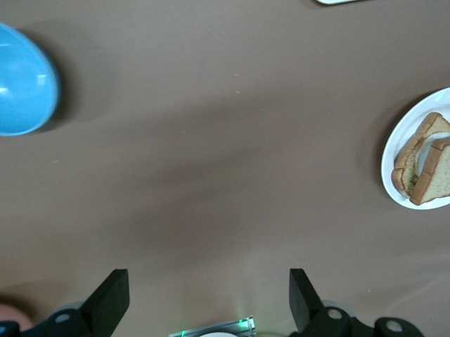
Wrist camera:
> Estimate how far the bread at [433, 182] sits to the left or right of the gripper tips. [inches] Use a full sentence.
The left/right gap between the gripper fingers and the bread at [433, 182] measures 13.4 in to the right.
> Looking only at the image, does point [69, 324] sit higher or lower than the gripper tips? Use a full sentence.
In the image, point [69, 324] appears lower than the gripper tips.
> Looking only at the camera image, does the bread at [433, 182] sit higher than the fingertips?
Yes.
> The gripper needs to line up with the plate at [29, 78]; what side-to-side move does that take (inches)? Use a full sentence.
The left/right gap between the gripper fingers and the plate at [29, 78] measures 10.3 in to the left.
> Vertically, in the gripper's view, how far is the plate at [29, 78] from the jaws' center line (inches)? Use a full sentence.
Seen from the wrist camera, the plate at [29, 78] sits off the gripper axis vertically, at 6.7 in up.
